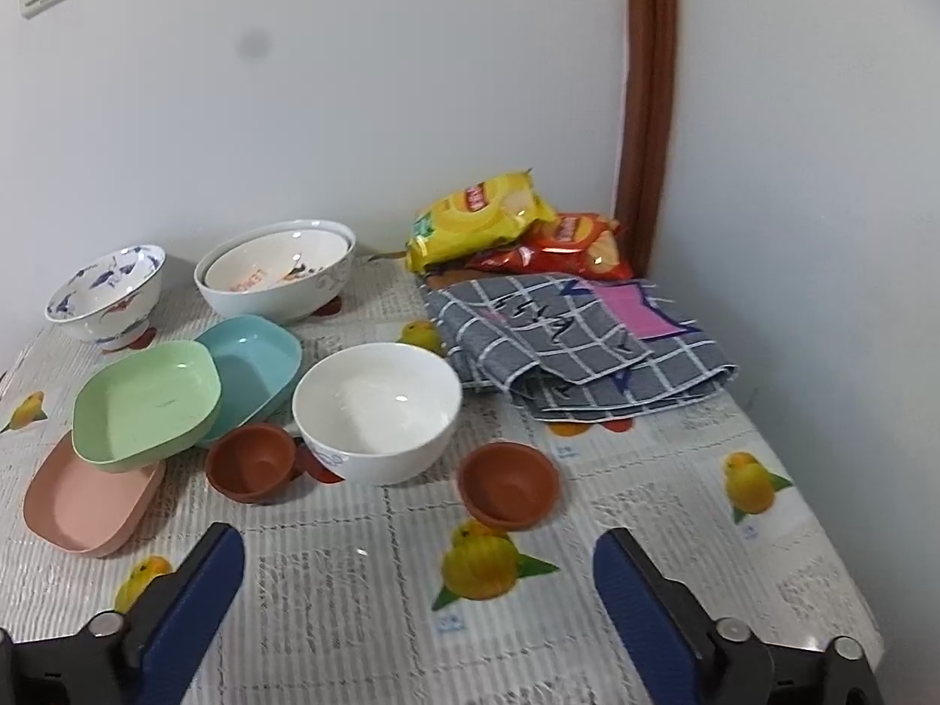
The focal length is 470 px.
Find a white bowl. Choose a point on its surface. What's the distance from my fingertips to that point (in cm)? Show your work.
Where the fingertips would meet: at (422, 531), depth ≈ 12.9 cm
White bowl: at (376, 410), depth ≈ 38.0 cm
Ahead = object depth - fingertip depth = 38.0 - 12.9 = 25.1 cm
Right of the fingertips ≈ -3.6 cm
Down from the fingertips ≈ -3.1 cm
Straight-line distance = √(ahead² + right² + down²) = √(25.1² + (-3.6)² + (-3.1)²) = 25.5 cm
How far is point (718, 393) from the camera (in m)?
0.394
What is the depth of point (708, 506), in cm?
31.3
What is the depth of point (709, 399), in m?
0.390
